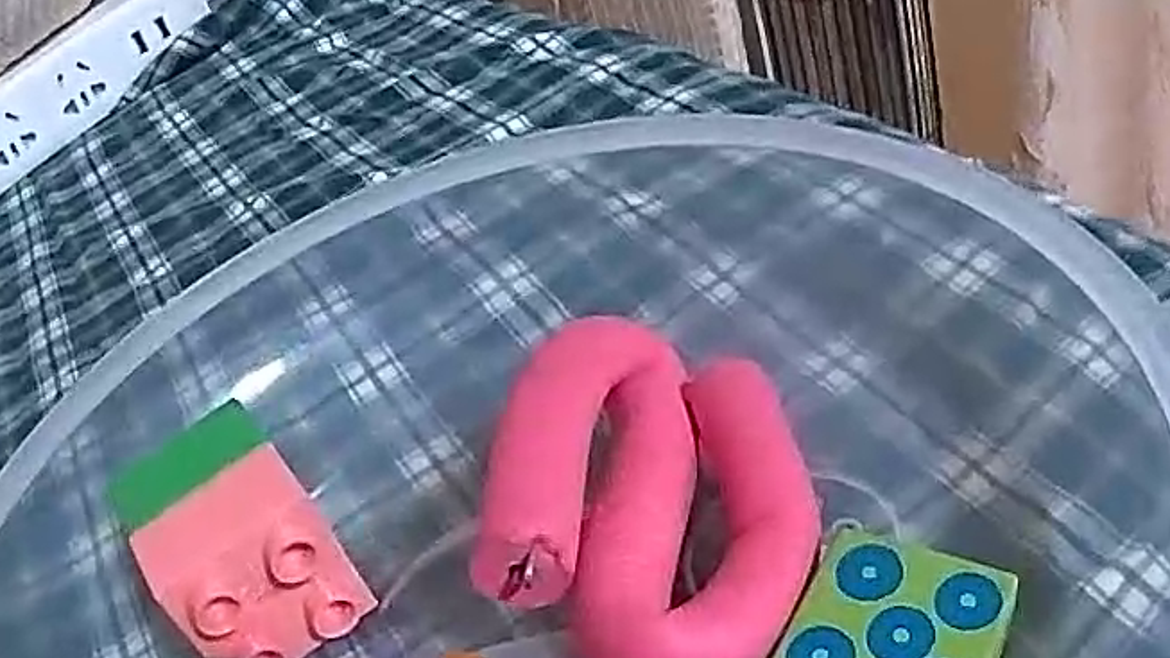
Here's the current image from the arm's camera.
Of the pink-and-green brick at column 239, row 553 or the pink foam roll, which would a right-moving sweep hit last?
The pink foam roll.
If a robot told to pick up whichever of the pink foam roll or the pink-and-green brick at column 239, row 553 is on the left grabbed the wrong one, which did it grab?
The pink foam roll.
